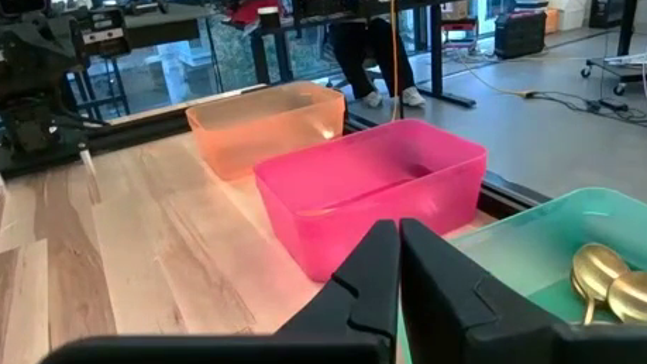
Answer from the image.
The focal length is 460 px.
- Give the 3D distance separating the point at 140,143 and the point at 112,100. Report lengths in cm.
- Looks like 299.0 cm.
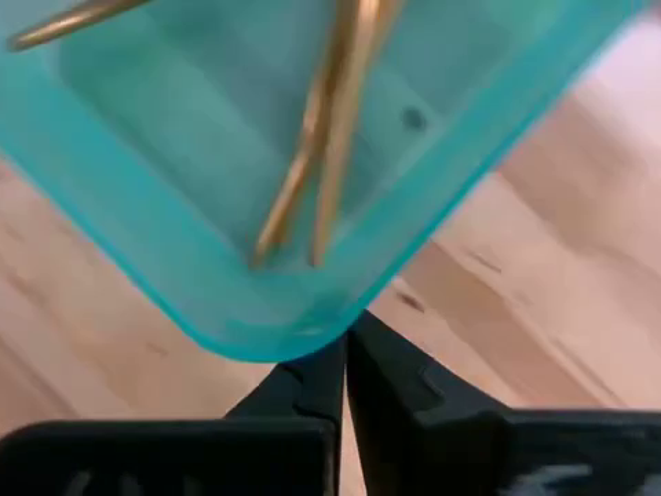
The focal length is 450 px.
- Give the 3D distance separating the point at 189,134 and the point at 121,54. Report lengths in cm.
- Looks like 3.5 cm.
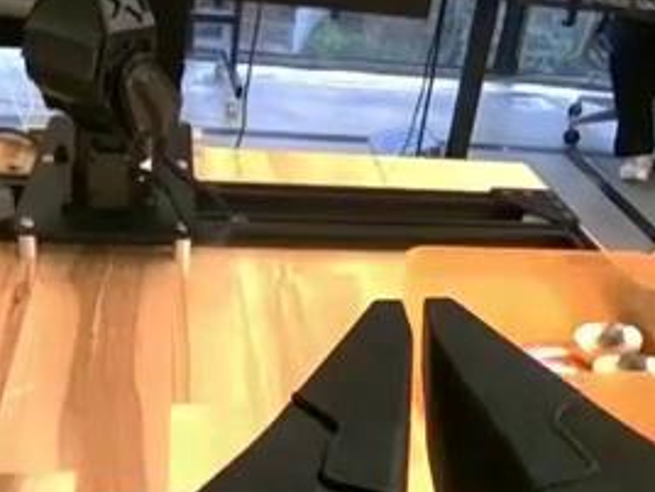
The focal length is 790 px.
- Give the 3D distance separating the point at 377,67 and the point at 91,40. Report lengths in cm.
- Looks like 312.2 cm.
